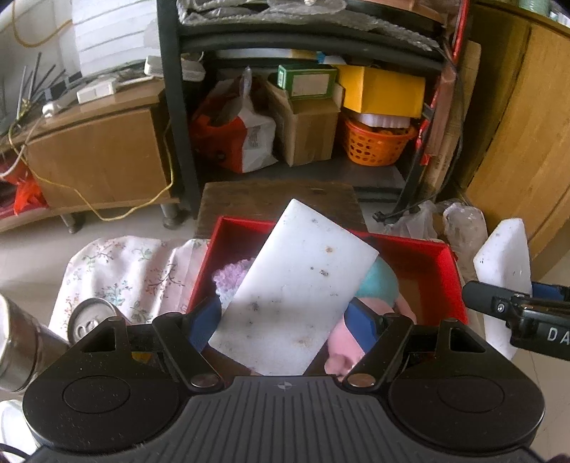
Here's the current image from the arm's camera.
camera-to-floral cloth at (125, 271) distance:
0.313 m
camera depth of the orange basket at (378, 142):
0.637 m
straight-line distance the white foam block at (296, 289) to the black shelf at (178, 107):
0.456 m
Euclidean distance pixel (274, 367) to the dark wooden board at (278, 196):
0.349 m
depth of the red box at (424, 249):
0.294 m
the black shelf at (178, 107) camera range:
0.431 m
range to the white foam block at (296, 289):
0.132 m
